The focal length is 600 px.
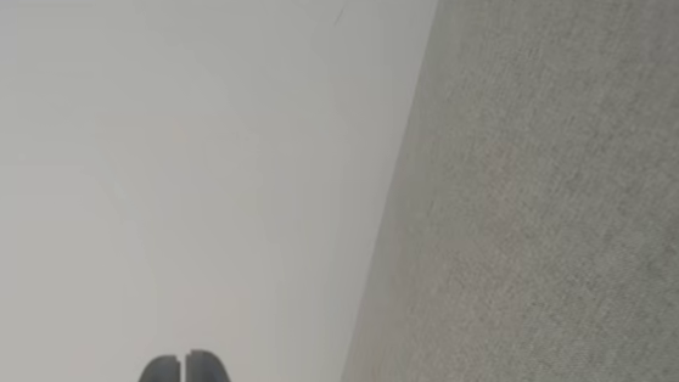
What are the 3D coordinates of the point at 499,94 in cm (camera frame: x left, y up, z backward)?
(-6.7, 4.1, -29.9)

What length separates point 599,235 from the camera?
0.22 meters

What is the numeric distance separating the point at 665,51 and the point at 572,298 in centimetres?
8.3

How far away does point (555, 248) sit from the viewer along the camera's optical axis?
24.5cm

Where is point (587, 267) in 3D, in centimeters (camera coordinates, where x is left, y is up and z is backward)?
(-8.1, -2.7, -22.7)

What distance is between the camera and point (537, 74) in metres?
0.27

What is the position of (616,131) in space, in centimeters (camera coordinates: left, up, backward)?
(-8.4, 1.7, -22.1)

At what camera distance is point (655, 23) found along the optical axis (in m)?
0.21

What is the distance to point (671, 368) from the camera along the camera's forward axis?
19.1 cm

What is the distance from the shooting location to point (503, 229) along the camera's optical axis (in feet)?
0.93

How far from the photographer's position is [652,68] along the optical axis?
0.683 ft

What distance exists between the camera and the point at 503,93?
0.974ft

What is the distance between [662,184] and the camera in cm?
19.9
